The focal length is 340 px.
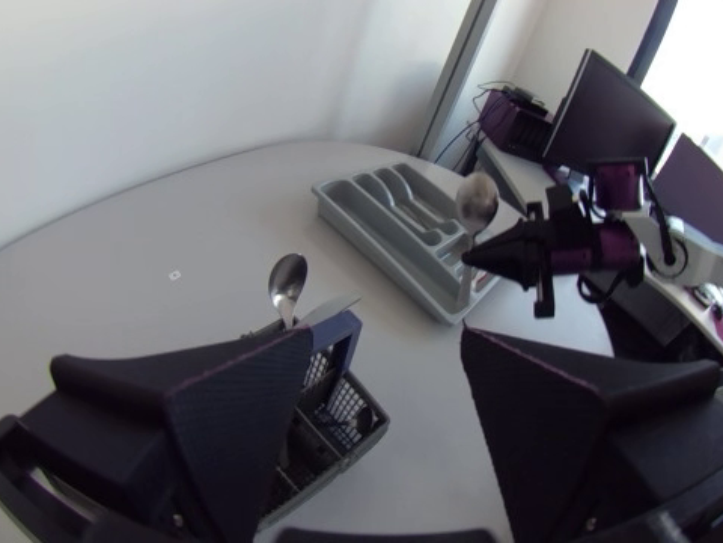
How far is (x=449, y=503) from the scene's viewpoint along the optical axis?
346mm

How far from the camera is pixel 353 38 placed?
0.754 metres

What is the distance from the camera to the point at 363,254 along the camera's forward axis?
61.2 cm

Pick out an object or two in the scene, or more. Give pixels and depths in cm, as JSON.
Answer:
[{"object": "basket", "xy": [332, 408], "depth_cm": 37.3}]

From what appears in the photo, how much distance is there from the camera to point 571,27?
53.29 inches

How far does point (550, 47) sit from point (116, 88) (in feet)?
7.135

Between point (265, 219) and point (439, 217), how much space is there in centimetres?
37.2

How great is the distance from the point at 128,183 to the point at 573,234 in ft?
2.486

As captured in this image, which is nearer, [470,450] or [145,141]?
[470,450]

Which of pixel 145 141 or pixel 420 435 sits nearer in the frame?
pixel 420 435

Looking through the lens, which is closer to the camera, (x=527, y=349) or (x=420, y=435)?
(x=527, y=349)

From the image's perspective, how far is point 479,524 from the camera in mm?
328

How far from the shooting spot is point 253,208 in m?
0.624

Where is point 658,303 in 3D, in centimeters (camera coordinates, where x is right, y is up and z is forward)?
(193.3, -26.1, 160.4)

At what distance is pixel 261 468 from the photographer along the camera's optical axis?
7.2cm

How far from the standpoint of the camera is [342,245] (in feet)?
2.032

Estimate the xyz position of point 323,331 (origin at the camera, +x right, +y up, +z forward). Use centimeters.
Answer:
(-2.7, -4.2, 23.6)

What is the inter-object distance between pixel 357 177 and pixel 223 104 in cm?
34.1
